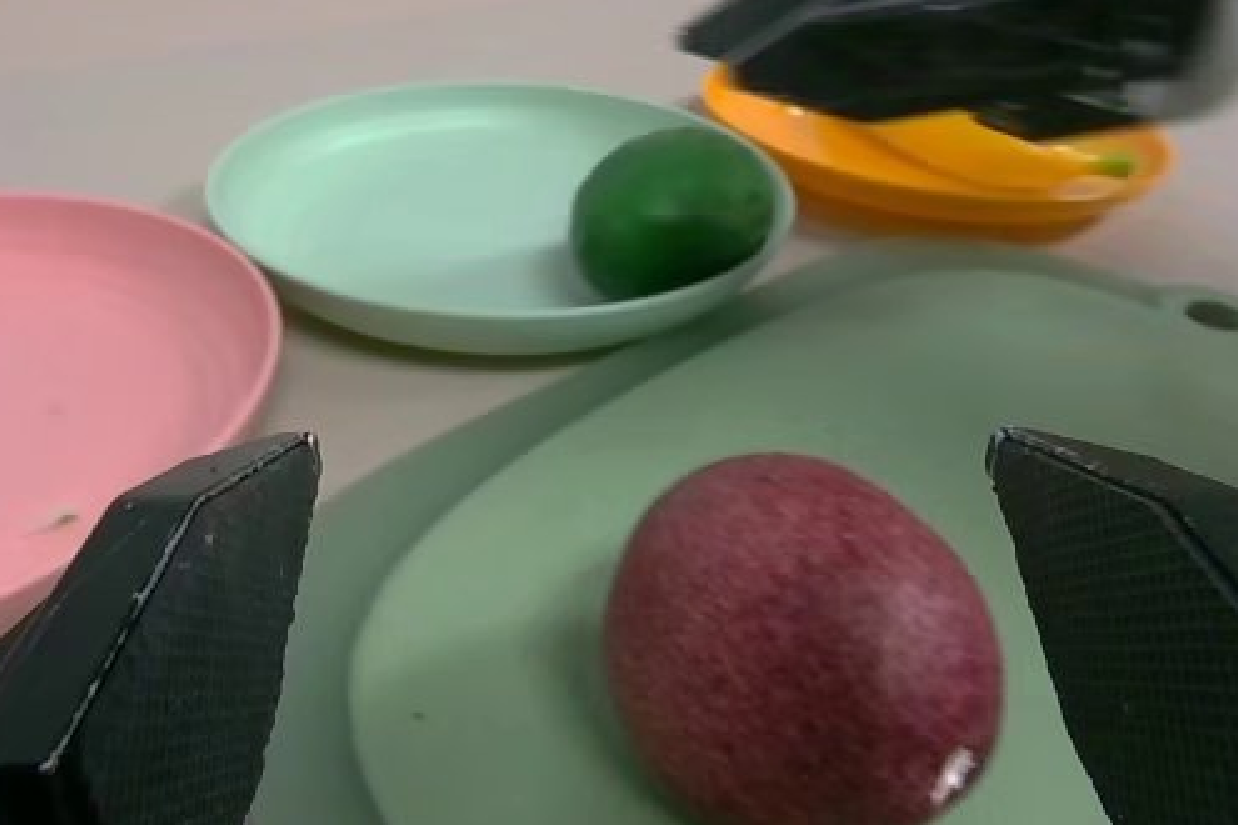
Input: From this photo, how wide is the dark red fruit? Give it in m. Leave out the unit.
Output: 0.057
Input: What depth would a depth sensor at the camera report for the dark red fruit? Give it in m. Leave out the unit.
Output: 0.131
